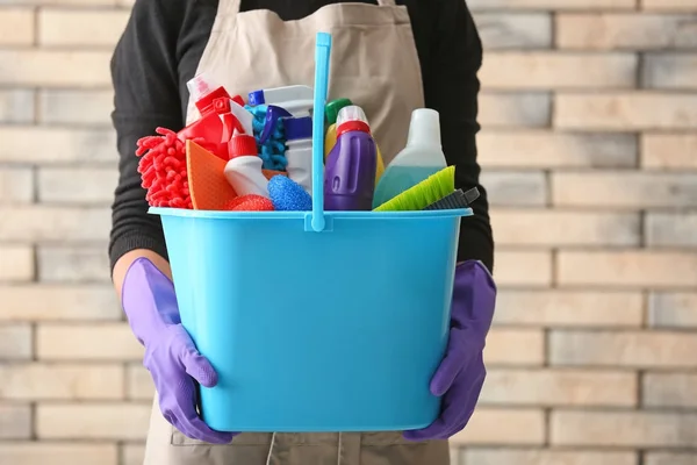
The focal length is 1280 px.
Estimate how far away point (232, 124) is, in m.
1.441
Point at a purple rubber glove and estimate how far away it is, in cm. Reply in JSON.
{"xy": [167, 349], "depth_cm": 144.6}
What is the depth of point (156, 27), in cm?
172.0
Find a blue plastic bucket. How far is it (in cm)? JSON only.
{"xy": [315, 309], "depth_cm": 135.2}
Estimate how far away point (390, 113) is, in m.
1.710
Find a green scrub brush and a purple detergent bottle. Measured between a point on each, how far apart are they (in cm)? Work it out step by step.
Green scrub brush: pixel (423, 193), depth ≈ 135.9 cm
Purple detergent bottle: pixel (351, 164), depth ≈ 138.3 cm
Difference in the image plane ≈ 8.3 cm
Depth difference = 138.3 − 135.9 = 2.4 cm
Straight-line distance = √(difference in the image plane² + depth difference²) = √(8.3² + 2.4²) = 8.6 cm
